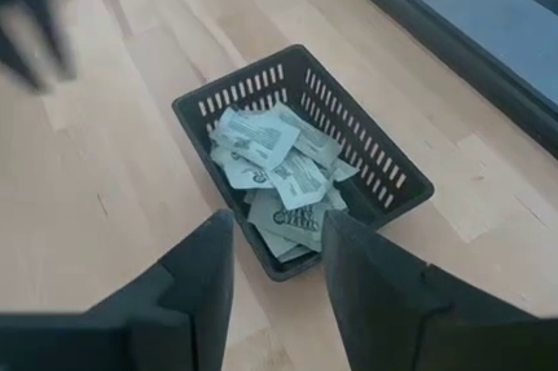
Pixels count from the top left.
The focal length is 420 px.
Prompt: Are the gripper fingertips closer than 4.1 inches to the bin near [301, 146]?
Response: no

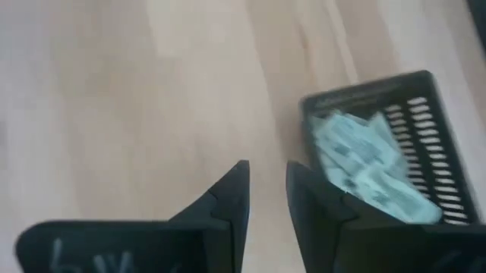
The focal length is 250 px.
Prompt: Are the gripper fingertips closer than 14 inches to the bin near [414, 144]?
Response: yes

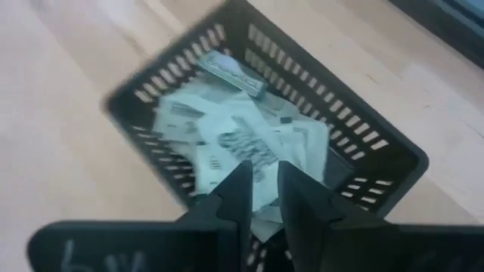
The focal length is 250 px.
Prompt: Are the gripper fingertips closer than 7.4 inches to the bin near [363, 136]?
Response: yes

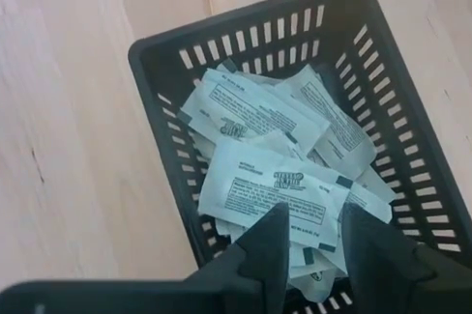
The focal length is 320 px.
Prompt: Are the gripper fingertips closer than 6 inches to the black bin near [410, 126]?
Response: yes

